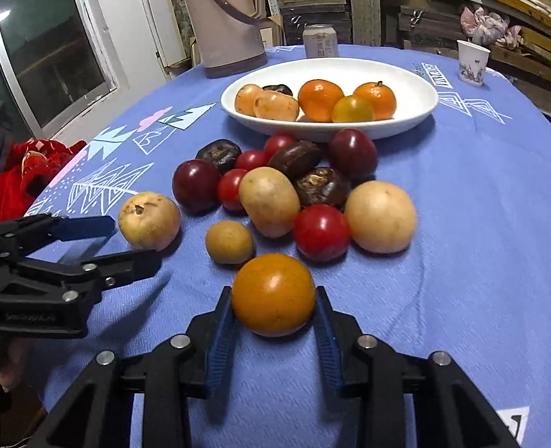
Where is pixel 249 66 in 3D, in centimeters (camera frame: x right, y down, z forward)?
(-5.7, -36.2, 49.8)

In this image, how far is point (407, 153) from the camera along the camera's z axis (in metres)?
0.20

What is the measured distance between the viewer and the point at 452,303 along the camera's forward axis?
0.11 meters

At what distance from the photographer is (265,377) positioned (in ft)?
0.34

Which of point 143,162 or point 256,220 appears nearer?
point 256,220

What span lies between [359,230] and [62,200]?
395 millimetres

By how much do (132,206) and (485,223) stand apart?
25.2 cm

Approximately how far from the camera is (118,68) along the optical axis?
105.3 centimetres

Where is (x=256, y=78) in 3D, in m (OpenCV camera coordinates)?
(-0.027, -0.213, 0.327)

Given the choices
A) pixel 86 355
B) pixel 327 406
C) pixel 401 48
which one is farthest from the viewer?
pixel 401 48

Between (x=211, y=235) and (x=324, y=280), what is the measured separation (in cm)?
6.9

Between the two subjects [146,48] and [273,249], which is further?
[146,48]

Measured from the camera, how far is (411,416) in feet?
0.26

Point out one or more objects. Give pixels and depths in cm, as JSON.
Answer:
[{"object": "round orange fruit", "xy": [273, 294], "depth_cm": 10.0}]

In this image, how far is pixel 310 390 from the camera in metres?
0.10

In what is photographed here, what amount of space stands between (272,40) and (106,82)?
1.01 metres

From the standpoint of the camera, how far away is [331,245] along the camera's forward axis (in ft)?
0.43

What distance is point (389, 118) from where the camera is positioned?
217 millimetres
